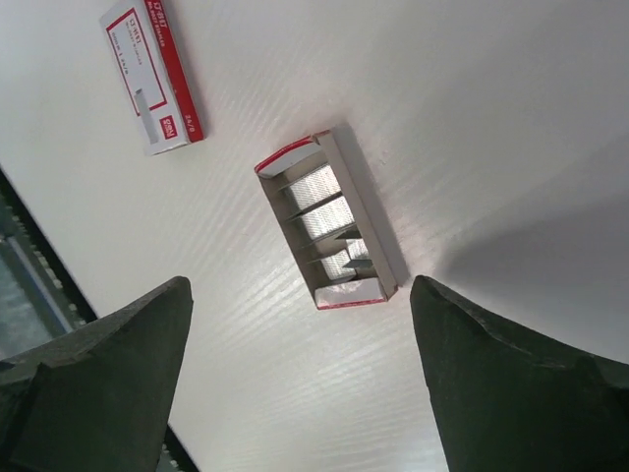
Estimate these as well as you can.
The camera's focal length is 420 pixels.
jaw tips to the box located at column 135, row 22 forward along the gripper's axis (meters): 0.115
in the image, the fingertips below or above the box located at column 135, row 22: below
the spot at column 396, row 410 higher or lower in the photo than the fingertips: lower
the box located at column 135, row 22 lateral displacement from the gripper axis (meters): left by 0.075
